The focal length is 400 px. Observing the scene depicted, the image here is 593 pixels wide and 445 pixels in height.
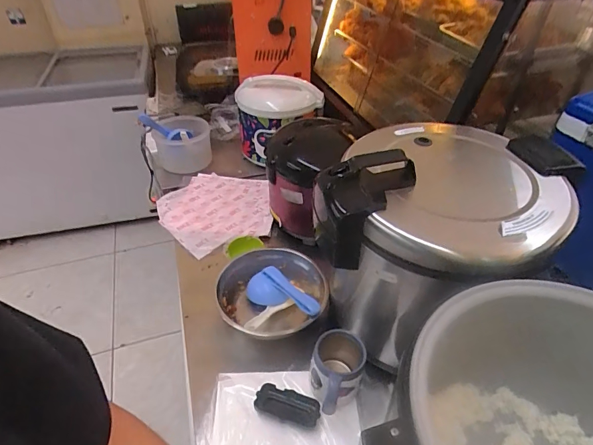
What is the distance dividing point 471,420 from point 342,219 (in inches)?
14.02

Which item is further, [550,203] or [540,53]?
[540,53]

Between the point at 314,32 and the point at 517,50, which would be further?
the point at 314,32

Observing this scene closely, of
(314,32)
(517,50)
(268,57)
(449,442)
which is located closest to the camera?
(449,442)

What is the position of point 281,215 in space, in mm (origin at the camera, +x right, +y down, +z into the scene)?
(-39, -19, 1039)

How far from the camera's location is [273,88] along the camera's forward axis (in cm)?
127.6

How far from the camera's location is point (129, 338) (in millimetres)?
1921

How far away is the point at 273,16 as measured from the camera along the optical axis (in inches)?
68.59

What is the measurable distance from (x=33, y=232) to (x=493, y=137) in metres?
2.638

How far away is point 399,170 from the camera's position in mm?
630

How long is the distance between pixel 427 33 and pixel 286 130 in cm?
51.0

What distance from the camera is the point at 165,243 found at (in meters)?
2.334

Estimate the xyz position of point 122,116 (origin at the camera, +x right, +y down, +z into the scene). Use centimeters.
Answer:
(-89.2, -54.3, 204.3)

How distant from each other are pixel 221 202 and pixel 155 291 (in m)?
0.987

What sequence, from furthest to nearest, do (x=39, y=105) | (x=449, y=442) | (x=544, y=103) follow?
(x=39, y=105) > (x=544, y=103) > (x=449, y=442)

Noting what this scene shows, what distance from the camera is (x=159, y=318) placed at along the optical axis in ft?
6.289

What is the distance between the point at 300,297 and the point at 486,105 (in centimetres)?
66.1

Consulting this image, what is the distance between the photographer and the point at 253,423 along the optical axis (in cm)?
67.0

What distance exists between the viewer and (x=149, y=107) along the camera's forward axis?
1822 mm

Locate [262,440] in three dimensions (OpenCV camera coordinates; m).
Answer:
(-0.055, 0.354, 0.649)

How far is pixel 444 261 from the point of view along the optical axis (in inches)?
21.33

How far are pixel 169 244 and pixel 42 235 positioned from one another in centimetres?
84.9

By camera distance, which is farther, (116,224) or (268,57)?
(116,224)
